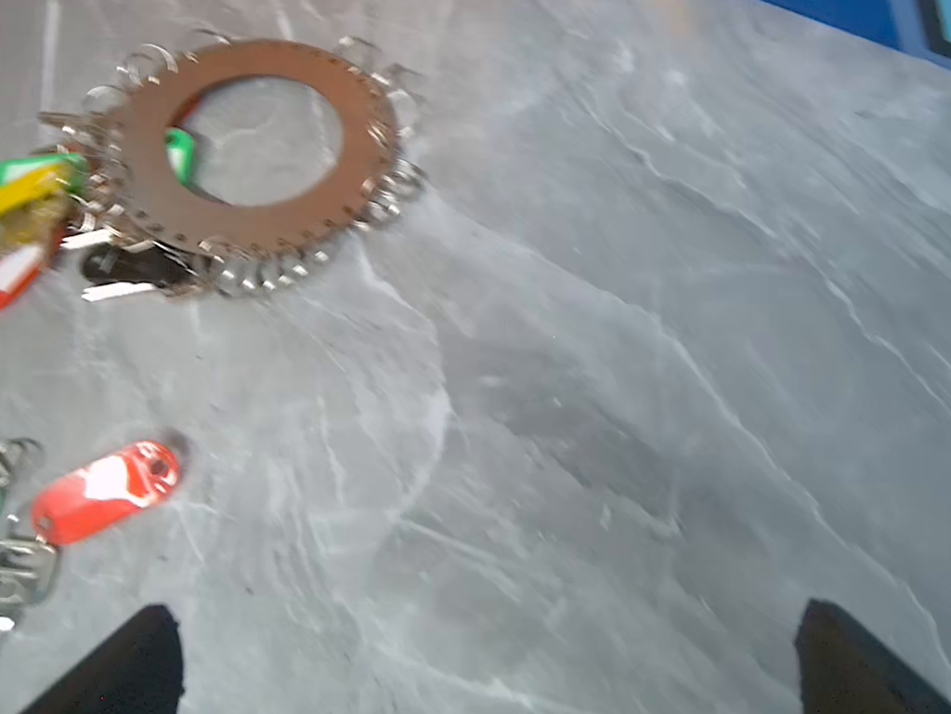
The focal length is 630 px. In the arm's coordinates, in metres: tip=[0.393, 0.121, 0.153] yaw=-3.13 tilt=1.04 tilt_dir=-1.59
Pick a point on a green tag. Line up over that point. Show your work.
Green tag: pixel (180, 154)
Where the gripper would land: (456, 675)
Gap right in the image ≈ -0.142 m
Gap up in the image ≈ 0.210 m
Image right, in the arm's axes = (cos(yaw), sin(yaw)) = (cos(-3.13), sin(-3.13)) = (-1.000, -0.012)
Image up, in the arm's axes = (-sin(yaw), cos(yaw)) = (0.012, -1.000)
Move = gap right × image right + gap up × image up = -0.142 × (-1.000, -0.012) + 0.210 × (0.012, -1.000) = (0.145, -0.208) m
New position = tip + move = (0.393, 0.121) + (0.145, -0.208) = (0.538, -0.087) m
Distance to move = √(0.145² + (-0.208)²) = 0.254 m
Lined up already (within 0.02 m)? 0.254 ≥ 0.02, so no
